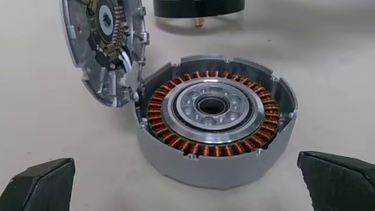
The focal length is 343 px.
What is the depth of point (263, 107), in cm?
17.6
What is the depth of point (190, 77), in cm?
19.9
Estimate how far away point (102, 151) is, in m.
0.186
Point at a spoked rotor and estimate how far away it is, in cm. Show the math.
Location: (199, 3)
Opposite edges: (153, 6), (244, 6)
Apparent size = 244 − 153 = 91 px
Physical size ≈ 7.2 cm
Distance from the camera = focal length × physical size ÷ apparent size = 343 × 7.2 ÷ 91 = 27.1 cm
